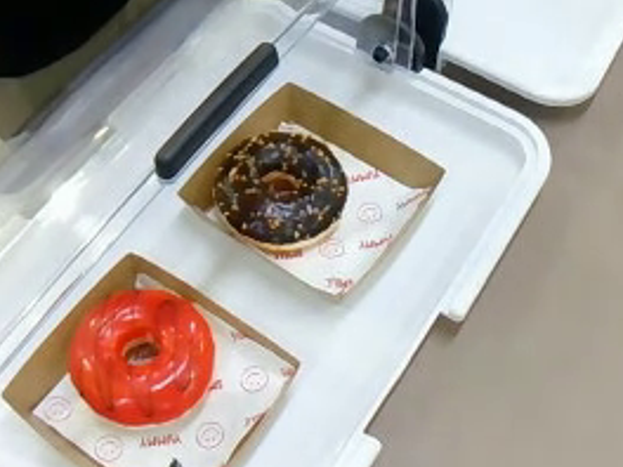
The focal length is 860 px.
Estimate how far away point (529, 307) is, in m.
0.585
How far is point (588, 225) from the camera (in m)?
0.625
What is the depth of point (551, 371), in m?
0.561
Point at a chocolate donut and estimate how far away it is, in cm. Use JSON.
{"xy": [284, 187], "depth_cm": 59.5}
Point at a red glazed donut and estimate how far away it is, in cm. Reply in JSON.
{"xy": [142, 347], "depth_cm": 52.1}
